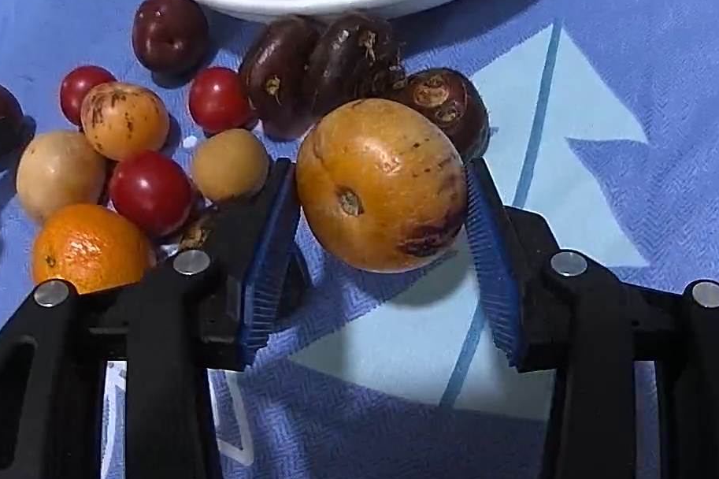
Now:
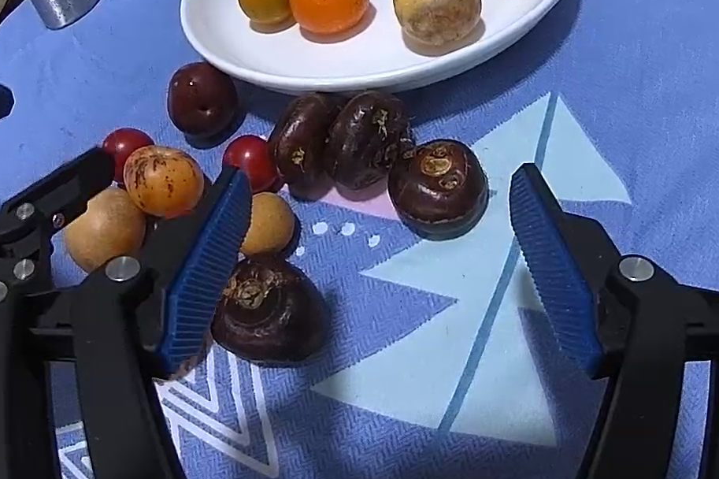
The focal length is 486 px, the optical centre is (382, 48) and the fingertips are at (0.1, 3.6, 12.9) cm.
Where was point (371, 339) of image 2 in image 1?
[357, 299]
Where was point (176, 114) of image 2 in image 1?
[141, 49]
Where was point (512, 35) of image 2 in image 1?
out of view
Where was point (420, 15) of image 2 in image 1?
out of view
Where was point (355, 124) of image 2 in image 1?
[339, 46]
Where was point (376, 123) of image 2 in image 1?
[362, 45]
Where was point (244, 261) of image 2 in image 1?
[211, 207]
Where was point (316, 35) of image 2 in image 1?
out of view
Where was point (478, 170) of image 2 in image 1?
[478, 103]
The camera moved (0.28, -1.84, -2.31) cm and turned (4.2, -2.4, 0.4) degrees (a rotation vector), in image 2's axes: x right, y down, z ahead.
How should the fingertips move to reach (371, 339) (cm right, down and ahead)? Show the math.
In image 1: (357, 299)
Lens distortion: too large to triangulate
Depth by eye: about 15.6 cm
Right of the camera: about -0.4 cm
Down from the camera: about 10.7 cm
Offset = (right, down, depth) - fingertips = (-0.4, 10.7, 15.6) - (0.1, 3.6, 12.9) = (-0.5, 7.1, 2.7) cm
Between the fingers? no
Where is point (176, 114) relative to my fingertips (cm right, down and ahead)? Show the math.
In image 1: (141, 49)
Lens distortion: too large to triangulate
Depth by eye: about 23.4 cm
Right of the camera: about -10.7 cm
Down from the camera: about 3.4 cm
Offset = (right, down, depth) - fingertips = (-10.7, 3.4, 23.4) - (0.1, 3.6, 12.9) = (-10.8, -0.2, 10.5) cm
Between the fingers? no
